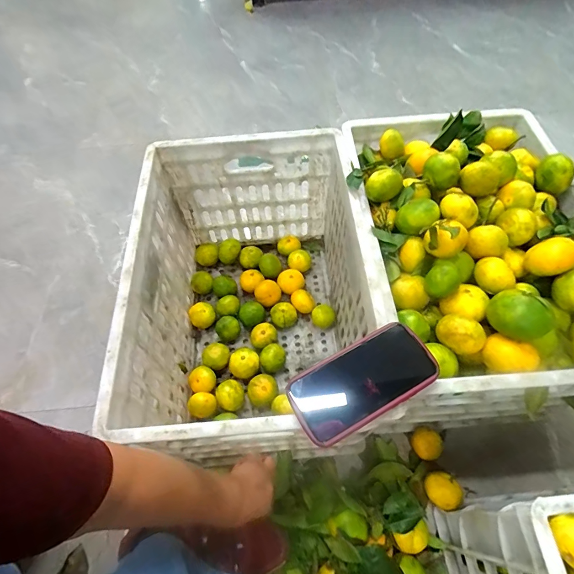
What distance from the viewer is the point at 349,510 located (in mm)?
558

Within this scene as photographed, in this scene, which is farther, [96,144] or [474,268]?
[96,144]

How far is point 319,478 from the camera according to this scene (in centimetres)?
63.6

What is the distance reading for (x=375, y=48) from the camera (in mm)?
1232

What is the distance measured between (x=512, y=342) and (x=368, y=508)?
1.140ft

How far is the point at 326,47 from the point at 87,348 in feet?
3.92

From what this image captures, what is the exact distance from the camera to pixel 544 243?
0.48 meters

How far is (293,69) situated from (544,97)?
0.78 m

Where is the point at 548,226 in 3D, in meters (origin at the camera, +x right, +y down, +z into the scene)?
(0.367, -0.085, 0.510)

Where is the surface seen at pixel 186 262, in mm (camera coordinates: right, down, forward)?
(-216, -54, 780)

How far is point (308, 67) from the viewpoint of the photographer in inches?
48.22

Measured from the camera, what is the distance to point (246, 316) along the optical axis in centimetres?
75.3

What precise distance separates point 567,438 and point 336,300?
483 millimetres

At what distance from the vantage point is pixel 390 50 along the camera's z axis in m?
1.23

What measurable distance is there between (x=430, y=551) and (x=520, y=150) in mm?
660

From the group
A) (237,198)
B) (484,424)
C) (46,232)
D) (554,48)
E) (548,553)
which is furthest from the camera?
(554,48)

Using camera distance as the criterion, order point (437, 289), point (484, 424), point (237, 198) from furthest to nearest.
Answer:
point (237, 198), point (484, 424), point (437, 289)

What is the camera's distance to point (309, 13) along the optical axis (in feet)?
4.56

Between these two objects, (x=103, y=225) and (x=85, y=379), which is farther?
(x=103, y=225)

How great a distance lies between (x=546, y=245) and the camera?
0.47 meters

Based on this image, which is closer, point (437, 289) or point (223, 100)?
point (437, 289)

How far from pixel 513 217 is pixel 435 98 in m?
0.79

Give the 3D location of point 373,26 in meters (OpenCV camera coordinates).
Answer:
(0.311, -0.937, 1.303)
